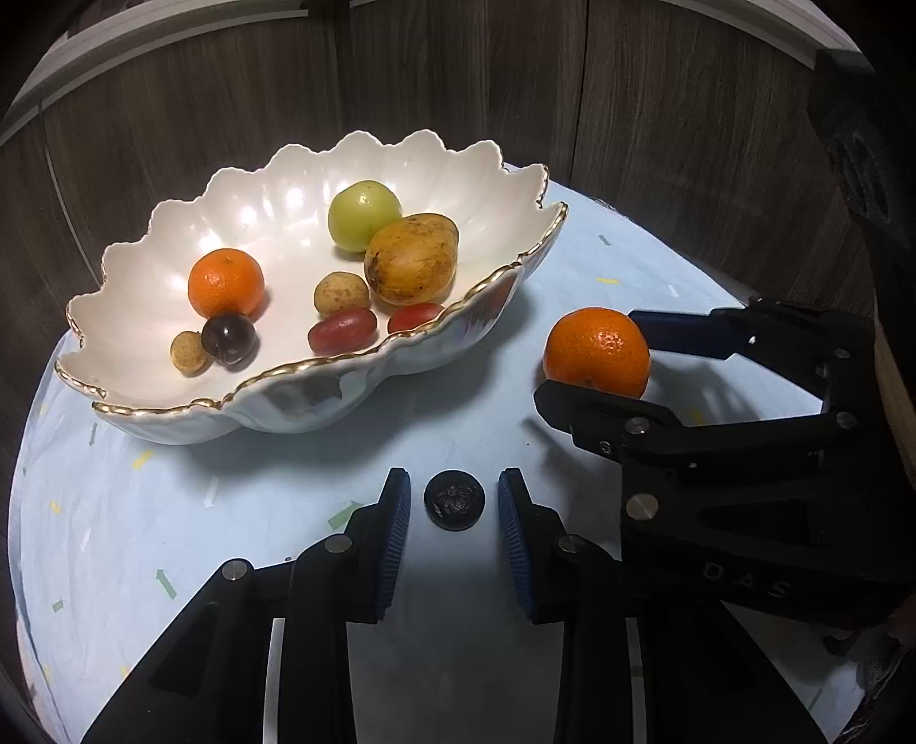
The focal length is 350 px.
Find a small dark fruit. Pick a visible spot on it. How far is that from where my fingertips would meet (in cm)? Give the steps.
Where the fingertips would meet: pixel (452, 480), depth ~ 13.1 cm
Small dark fruit: pixel (455, 499), depth ~ 11.4 cm
Ahead = object depth - fingertip depth = 11.4 - 13.1 = -1.7 cm
Right of the fingertips ~ 0.1 cm
Down from the fingertips ~ 0.2 cm
Distance = sqrt(ahead**2 + right**2 + down**2) = sqrt((-1.7)**2 + 0.1**2 + 0.2**2) = 1.7 cm
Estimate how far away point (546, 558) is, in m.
0.07
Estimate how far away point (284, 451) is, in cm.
13.3
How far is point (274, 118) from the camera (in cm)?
33.9
